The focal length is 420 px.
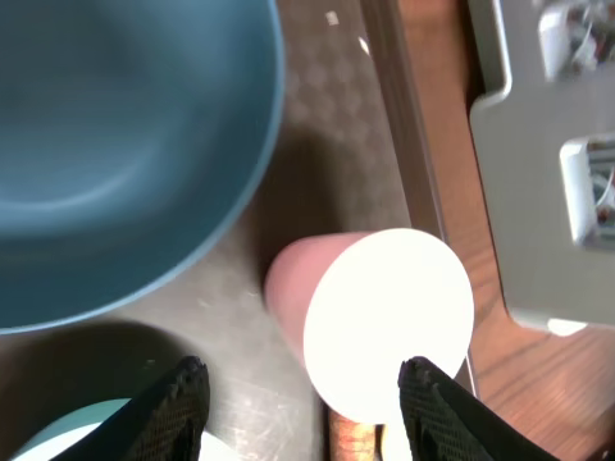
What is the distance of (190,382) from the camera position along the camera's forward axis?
85mm

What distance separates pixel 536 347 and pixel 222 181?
0.279 metres

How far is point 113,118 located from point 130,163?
0.022m

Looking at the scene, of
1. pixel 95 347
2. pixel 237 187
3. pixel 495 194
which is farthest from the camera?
pixel 495 194

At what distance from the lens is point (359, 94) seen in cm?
24.4

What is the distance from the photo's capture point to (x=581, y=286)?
0.250 meters

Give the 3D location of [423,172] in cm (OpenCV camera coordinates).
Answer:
(7.0, -3.5, 25.3)

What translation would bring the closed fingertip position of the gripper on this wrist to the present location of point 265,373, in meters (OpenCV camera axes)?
(-0.021, 0.046, 0.136)

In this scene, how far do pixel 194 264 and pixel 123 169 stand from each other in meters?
0.057

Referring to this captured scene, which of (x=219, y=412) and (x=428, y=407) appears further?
(x=219, y=412)

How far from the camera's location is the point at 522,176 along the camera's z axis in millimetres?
260

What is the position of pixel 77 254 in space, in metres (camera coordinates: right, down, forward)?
(-0.099, 0.010, 0.177)

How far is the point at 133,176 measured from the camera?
0.197 metres

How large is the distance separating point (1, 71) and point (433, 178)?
0.736ft

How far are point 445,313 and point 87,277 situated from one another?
0.472ft

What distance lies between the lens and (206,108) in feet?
0.644

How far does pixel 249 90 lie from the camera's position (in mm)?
181

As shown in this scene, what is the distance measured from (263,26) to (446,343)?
15.1 centimetres

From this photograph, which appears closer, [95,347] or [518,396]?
[95,347]

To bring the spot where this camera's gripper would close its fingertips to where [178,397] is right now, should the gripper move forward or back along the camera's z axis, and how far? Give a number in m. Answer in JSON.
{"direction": "back", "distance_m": 0.018}

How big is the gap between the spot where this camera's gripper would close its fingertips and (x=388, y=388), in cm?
7.6

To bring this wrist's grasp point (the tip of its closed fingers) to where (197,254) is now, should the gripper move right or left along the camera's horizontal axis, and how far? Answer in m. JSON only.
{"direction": "left", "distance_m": 0.041}

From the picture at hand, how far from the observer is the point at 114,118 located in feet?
0.633

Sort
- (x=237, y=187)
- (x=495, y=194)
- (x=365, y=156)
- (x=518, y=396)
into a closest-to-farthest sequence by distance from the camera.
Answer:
(x=237, y=187), (x=365, y=156), (x=495, y=194), (x=518, y=396)

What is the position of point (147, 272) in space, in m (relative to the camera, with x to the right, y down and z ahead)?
(-0.062, 0.016, 0.161)

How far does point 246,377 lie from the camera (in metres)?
0.226

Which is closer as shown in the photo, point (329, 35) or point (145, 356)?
point (145, 356)
